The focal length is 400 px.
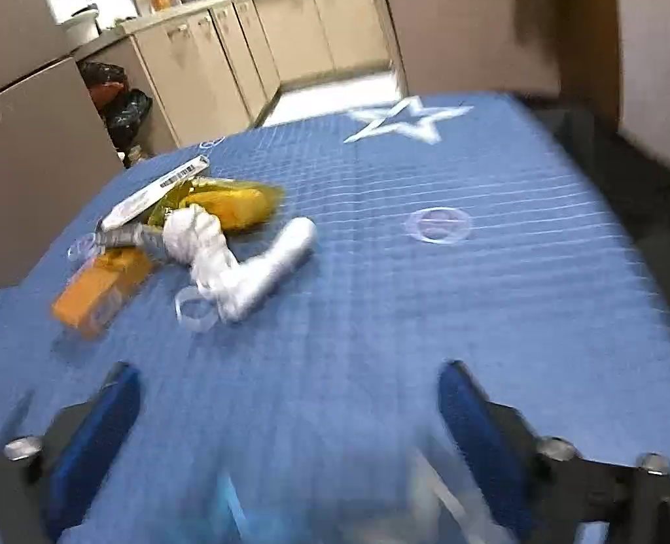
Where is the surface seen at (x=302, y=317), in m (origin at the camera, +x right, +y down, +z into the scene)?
(-0.020, 0.029, 0.251)

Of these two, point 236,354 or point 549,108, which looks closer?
point 236,354

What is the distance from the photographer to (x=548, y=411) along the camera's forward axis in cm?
16.6

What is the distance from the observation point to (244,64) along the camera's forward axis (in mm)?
1975

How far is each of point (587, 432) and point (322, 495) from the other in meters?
0.13

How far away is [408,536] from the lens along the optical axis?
5.53 inches

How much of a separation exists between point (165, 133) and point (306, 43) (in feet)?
5.18

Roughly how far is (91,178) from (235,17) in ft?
5.34

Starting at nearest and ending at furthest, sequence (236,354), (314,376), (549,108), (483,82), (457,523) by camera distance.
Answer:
(457,523) < (314,376) < (236,354) < (549,108) < (483,82)

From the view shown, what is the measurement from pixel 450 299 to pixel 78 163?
0.91 m

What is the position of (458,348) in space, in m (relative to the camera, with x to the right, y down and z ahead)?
(0.067, 0.041, 0.207)

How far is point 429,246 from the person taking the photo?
0.27 m

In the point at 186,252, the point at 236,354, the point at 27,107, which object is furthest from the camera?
the point at 27,107

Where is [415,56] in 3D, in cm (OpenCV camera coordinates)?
(25.4, -63.4, 106.2)

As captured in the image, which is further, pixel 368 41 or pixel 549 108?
pixel 368 41

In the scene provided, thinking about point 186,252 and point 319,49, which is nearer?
point 186,252

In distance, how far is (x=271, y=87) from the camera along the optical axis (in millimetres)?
2411

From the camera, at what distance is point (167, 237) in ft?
0.97

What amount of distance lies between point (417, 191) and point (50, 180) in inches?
31.34

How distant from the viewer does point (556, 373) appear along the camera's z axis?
0.18 m

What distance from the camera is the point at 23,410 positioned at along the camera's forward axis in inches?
9.04

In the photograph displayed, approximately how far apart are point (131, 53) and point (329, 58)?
167.5 centimetres

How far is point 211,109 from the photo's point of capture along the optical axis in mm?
1602
